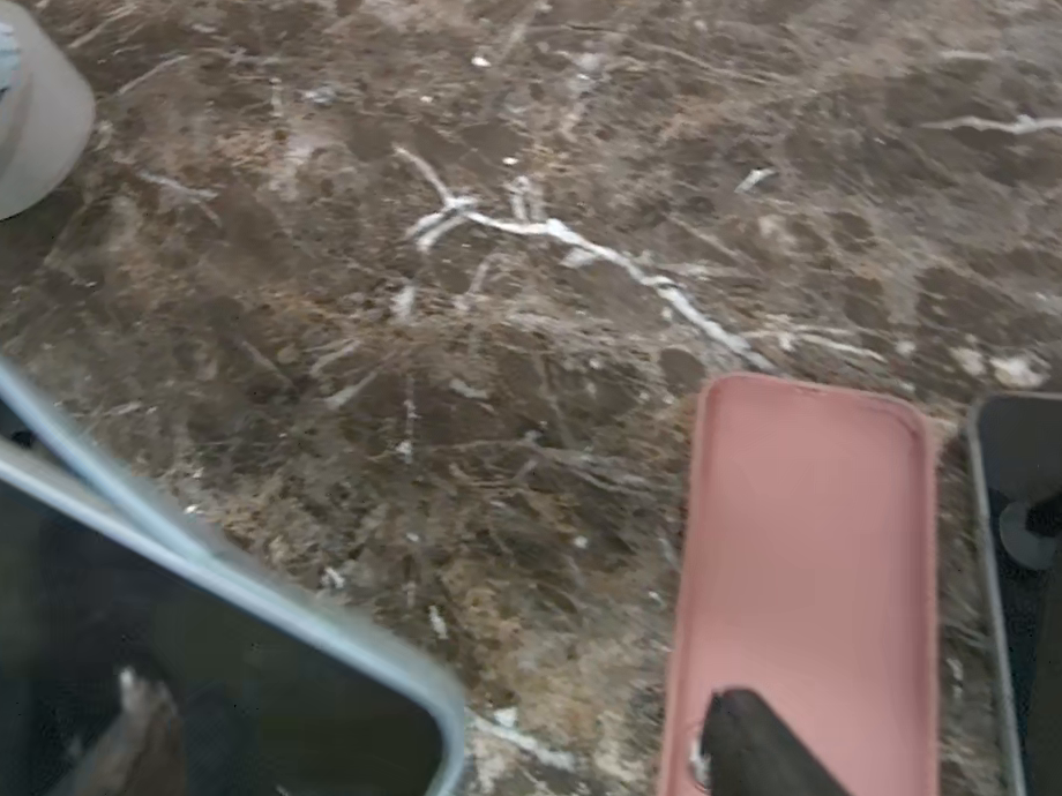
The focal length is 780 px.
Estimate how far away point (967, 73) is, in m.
0.316
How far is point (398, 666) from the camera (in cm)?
15.2
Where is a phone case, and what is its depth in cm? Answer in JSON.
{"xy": [810, 505], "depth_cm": 25.9}
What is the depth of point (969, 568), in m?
0.246
